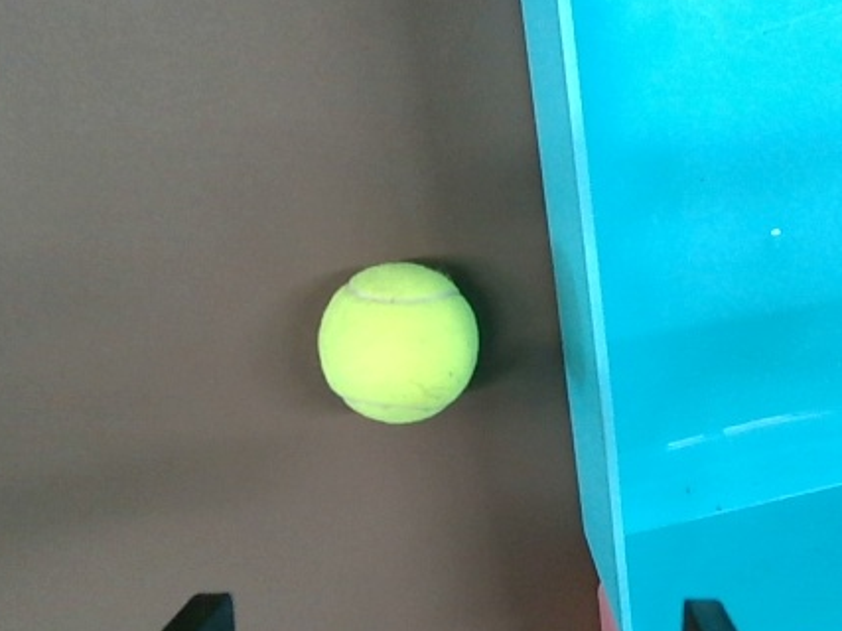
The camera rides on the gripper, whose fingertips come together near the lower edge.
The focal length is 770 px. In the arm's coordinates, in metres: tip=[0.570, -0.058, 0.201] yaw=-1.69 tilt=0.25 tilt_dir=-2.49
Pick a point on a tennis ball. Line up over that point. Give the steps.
Tennis ball: pixel (399, 340)
Going straight down, the gripper lands at: (419, 386)
Offset right in the picture ≈ -0.006 m
Offset up in the picture ≈ 0.018 m
Picture right, in the arm's axes = (cos(yaw), sin(yaw)) = (cos(-1.69), sin(-1.69)) = (-0.119, -0.993)
Picture up, in the arm's axes = (-sin(yaw), cos(yaw)) = (0.993, -0.119)
Move = offset right × picture right + offset up × picture up = -0.006 × (-0.119, -0.993) + 0.018 × (0.993, -0.119) = (0.019, 0.004) m
New position = tip + move = (0.570, -0.058) + (0.019, 0.004) = (0.589, -0.054) m
Length of the move = √(0.019² + 0.004²) = 0.019 m
Already lined up (within 0.02 m)? 0.019 < 0.02, so yes
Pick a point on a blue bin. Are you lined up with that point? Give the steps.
Blue bin: pixel (837, 93)
Going straight down, the gripper lands at: (419, 386)
Offset right in the picture ≈ 0.202 m
Offset up in the picture ≈ 0.109 m
Picture right, in the arm's axes = (cos(yaw), sin(yaw)) = (cos(-1.69), sin(-1.69)) = (-0.119, -0.993)
Picture up, in the arm's axes = (-sin(yaw), cos(yaw)) = (0.993, -0.119)
Move = offset right × picture right + offset up × picture up = 0.202 × (-0.119, -0.993) + 0.109 × (0.993, -0.119) = (0.084, -0.214) m
New position = tip + move = (0.570, -0.058) + (0.084, -0.214) = (0.654, -0.272) m
Length of the move = √(0.084² + (-0.214)²) = 0.230 m
Lined up (within 0.02 m)? 0.230 ≥ 0.02, so no
